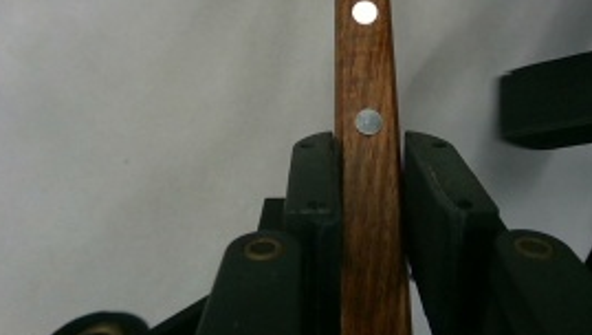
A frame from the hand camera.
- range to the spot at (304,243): 7.2 centimeters
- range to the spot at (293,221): 7.2 centimeters
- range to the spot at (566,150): 15.5 centimeters
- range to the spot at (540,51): 15.7 centimeters
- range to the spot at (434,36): 15.8 centimeters
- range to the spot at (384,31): 9.1 centimeters
